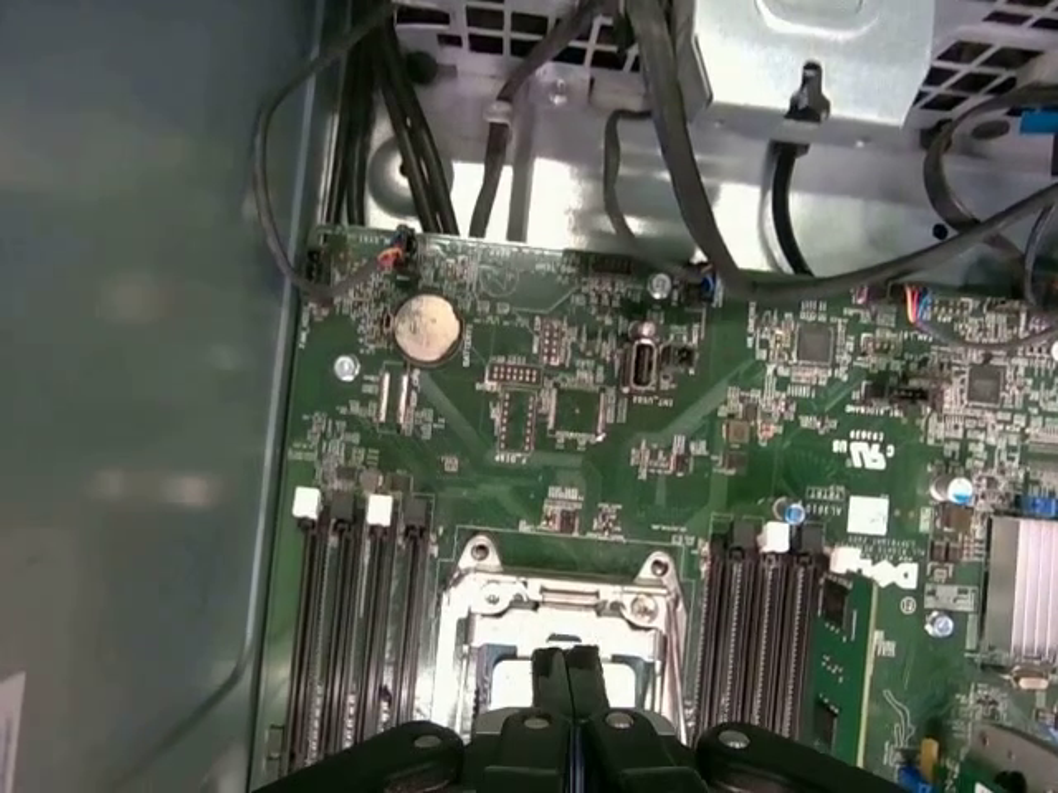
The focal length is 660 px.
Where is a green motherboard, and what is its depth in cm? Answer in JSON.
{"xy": [574, 417], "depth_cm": 20.6}
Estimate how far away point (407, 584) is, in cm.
19.9
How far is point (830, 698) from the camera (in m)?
0.189
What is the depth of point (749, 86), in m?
0.127
